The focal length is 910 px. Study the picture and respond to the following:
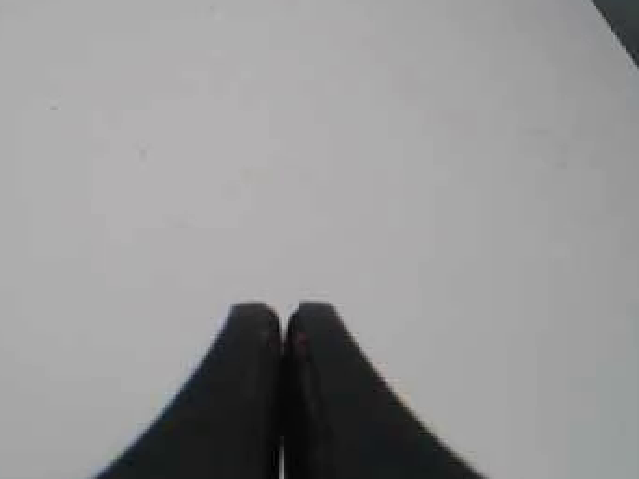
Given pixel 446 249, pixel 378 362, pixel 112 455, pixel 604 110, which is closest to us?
pixel 112 455

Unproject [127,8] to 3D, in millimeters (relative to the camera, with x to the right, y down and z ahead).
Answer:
(-122, -147, 569)

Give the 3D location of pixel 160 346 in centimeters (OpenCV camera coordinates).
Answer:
(-6.2, 4.2, 36.0)

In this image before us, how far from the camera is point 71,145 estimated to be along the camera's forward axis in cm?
45.0

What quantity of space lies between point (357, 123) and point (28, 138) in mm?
175

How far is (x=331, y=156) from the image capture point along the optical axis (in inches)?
18.61

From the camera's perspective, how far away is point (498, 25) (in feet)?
2.040

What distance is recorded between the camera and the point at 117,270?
38.8cm

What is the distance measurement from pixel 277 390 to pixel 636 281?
36.4 cm

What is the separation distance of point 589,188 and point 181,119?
21.6 centimetres

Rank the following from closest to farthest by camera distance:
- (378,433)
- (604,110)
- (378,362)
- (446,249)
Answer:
(378,433) → (378,362) → (446,249) → (604,110)

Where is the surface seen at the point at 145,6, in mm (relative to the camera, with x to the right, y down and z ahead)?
(-112, -150, 574)

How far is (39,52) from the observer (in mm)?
513

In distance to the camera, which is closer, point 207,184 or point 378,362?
point 378,362

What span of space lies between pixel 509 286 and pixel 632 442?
8.5cm

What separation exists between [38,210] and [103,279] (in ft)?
0.178

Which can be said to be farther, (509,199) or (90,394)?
(509,199)

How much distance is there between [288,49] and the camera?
0.557 meters

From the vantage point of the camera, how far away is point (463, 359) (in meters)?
0.379

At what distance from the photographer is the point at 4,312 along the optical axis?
0.360 m

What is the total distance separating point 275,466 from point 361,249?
32.1 cm

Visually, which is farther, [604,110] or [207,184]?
[604,110]

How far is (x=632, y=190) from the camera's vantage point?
0.489 meters
